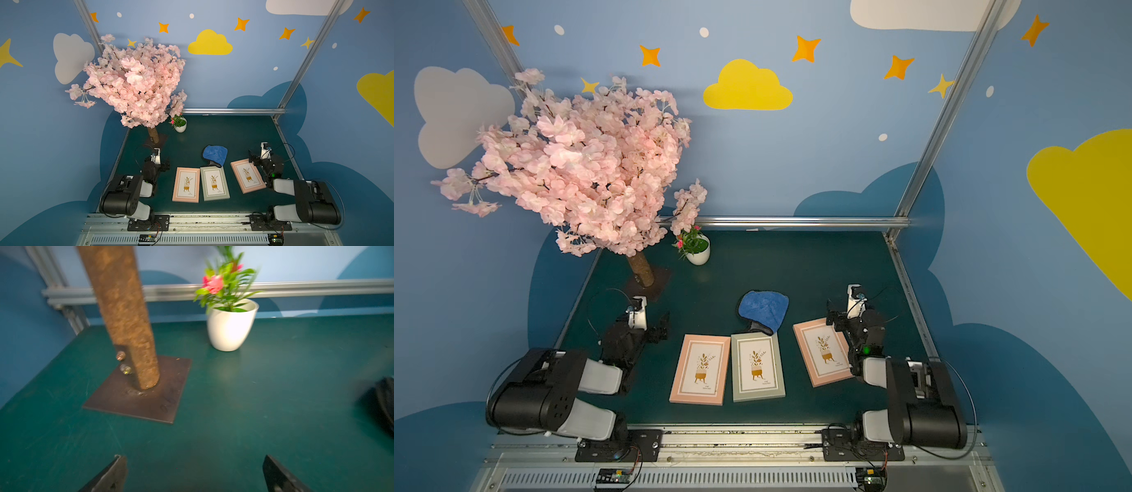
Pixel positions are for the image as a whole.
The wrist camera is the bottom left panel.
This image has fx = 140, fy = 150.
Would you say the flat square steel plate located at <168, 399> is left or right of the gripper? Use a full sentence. To bring the tool in line with the flat square steel plate located at <168, 399>, nudge it left.
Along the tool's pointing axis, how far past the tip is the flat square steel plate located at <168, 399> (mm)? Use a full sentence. Projected onto the approach axis, the distance from the fingertips to the flat square steel plate located at <168, 399> comes to 106 mm.
